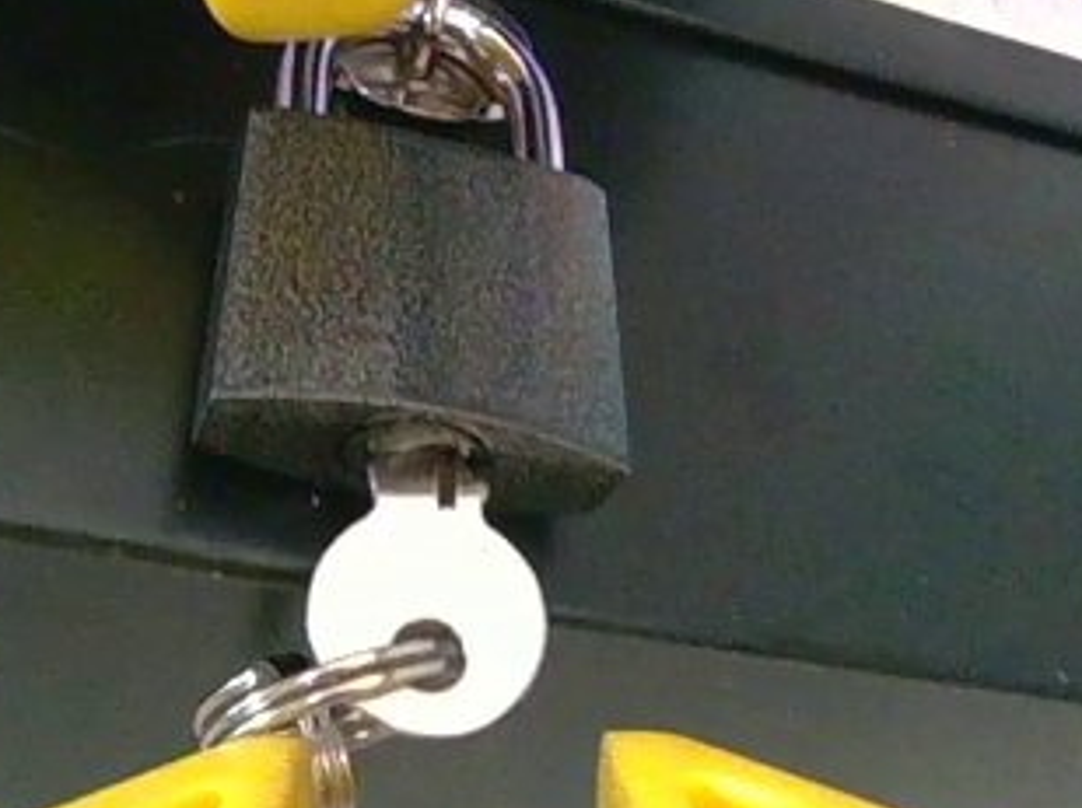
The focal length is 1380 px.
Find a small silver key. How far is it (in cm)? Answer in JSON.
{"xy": [425, 564], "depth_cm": 9.8}
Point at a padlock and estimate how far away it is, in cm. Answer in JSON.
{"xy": [418, 278], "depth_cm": 10.6}
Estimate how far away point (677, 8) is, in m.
0.156
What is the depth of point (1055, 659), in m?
0.126
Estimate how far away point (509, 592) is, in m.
0.097
